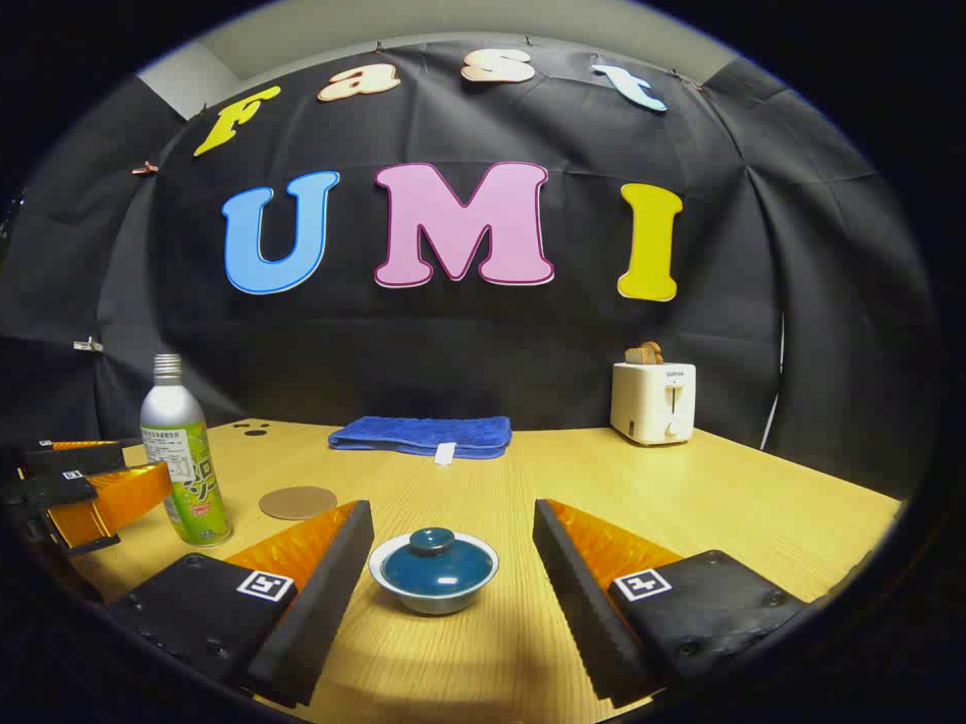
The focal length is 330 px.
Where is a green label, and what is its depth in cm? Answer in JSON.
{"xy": [177, 442], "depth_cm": 17.6}
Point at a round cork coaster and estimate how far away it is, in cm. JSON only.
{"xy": [294, 503], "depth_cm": 33.8}
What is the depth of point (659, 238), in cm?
59.0
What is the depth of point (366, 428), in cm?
69.5
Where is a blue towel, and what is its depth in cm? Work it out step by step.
Location: (404, 435)
Endpoints: (328, 437), (510, 437)
Span in pixels = 510 − 328 = 182 px
True span ≈ 36.7 cm
Depth = focal length × true span ÷ span in pixels = 330 × 36.7 ÷ 182 = 66.5 cm
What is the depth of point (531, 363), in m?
0.720
